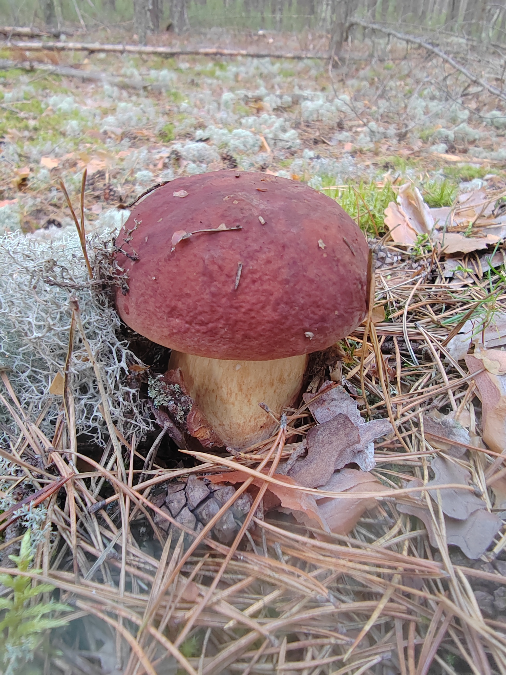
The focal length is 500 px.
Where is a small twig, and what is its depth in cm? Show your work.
Position in the image: (76, 221)
Edge pixels: (83, 171), (90, 278)
Size in pixels = √((90 - 83)² + (278 - 171)²) = 107 px
True size ≈ 4.2 cm
Depth = focal length × true size / size in pixels = 500 × 4.2 / 107 = 19.6 cm
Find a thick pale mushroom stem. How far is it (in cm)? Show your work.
Position in the image: (240, 392)
Edge pixels: (186, 388), (297, 396)
Size in pixels = √((297 - 186)² + (396 - 388)²) = 111 px
True size ≈ 5.0 cm
Depth = focal length × true size / size in pixels = 500 × 5.0 / 111 = 22.5 cm
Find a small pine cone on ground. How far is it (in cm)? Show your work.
Position in the image: (201, 508)
Edge pixels: (153, 499), (247, 513)
Size in pixels = √((247 - 153)² + (513 - 499)²) = 95 px
True size ≈ 3.5 cm
Depth = focal length × true size / size in pixels = 500 × 3.5 / 95 = 18.4 cm
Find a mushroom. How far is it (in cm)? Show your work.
Position in the image: (241, 288)
Edge pixels: (219, 171), (268, 436)
Size in pixels = √((268 - 219)² + (436 - 171)²) = 269 px
True size ≈ 10.0 cm
Depth = focal length × true size / size in pixels = 500 × 10.0 / 269 = 18.6 cm
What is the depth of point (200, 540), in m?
0.172
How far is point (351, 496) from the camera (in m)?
0.179
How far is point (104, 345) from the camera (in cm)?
21.2
